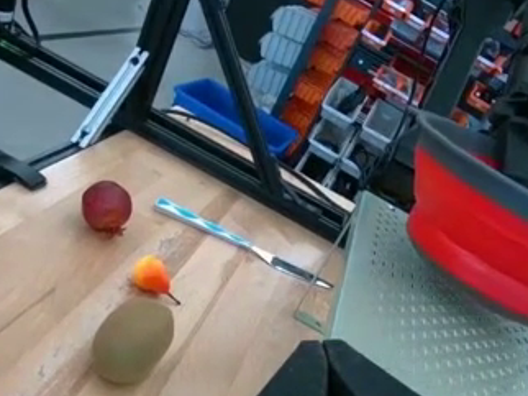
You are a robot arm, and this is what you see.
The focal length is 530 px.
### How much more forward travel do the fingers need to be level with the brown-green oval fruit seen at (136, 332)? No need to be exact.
24 cm.

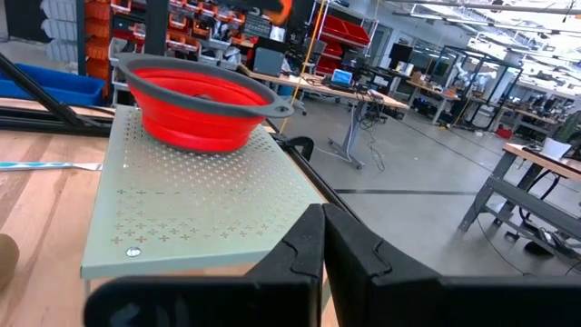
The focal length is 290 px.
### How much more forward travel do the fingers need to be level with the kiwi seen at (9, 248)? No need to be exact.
16 cm.

